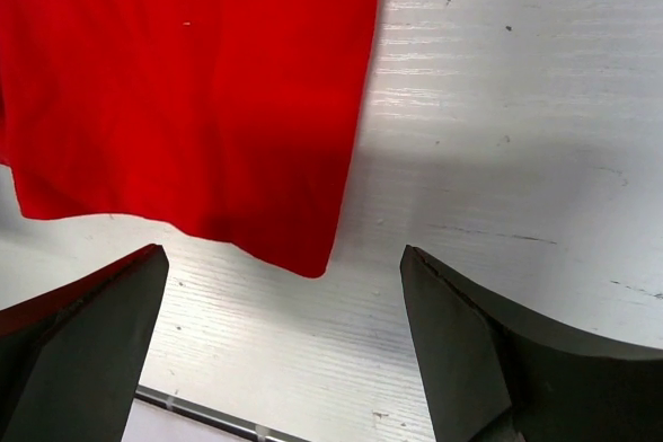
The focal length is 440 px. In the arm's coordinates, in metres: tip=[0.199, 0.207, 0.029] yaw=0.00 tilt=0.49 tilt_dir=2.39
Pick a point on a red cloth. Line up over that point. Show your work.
Red cloth: pixel (170, 76)
Spot straight below the gripper: (297, 236)
Offset right in the picture ≈ -0.046 m
Offset up in the picture ≈ 0.053 m
Picture right, in the arm's axes = (cos(yaw), sin(yaw)) = (cos(0.00), sin(0.00)) = (1.000, 0.000)
Picture up, in the arm's axes = (-sin(yaw), cos(yaw)) = (0.000, 1.000)
Move = offset right × picture right + offset up × picture up = -0.046 × (1.000, 0.000) + 0.053 × (0.000, 1.000) = (-0.046, 0.053) m
New position = tip + move = (0.199, 0.207) + (-0.046, 0.053) = (0.153, 0.260) m
Length of the move = √((-0.046)² + 0.053²) = 0.070 m
Lined up before the move (within 0.02 m)? 0.070 ≥ 0.02, so no
